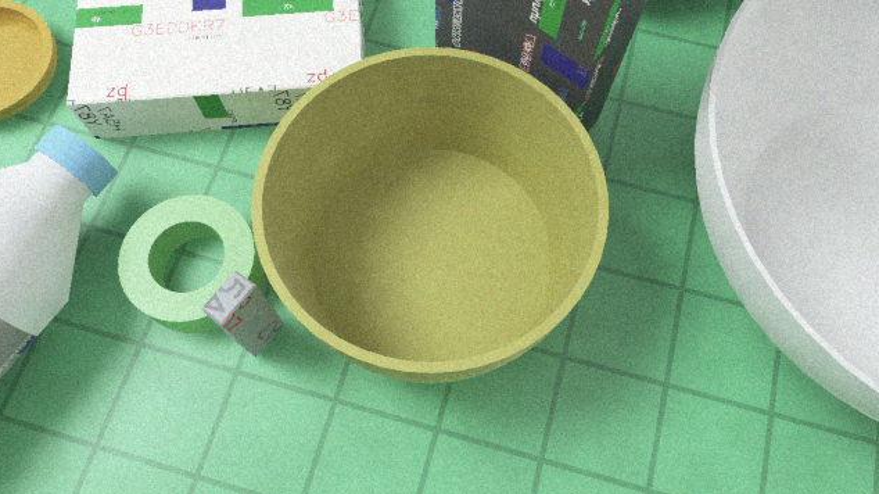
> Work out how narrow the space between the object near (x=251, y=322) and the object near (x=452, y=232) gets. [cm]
0.6
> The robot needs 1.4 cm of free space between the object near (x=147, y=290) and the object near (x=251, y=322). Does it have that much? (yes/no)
no
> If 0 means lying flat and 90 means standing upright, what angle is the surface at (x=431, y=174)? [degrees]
0
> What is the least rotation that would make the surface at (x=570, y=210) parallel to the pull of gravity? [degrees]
8
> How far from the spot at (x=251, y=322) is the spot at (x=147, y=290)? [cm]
5.2
